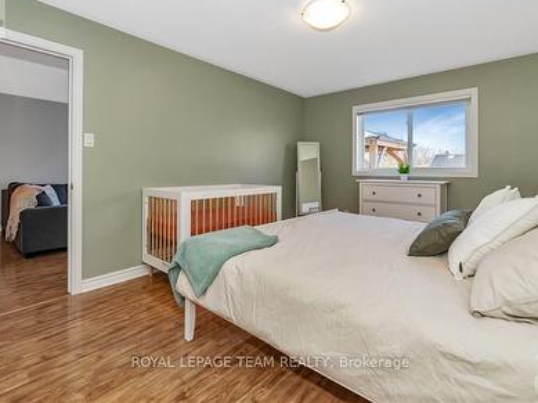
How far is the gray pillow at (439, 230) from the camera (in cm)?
154.1
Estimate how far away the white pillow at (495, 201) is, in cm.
174.3
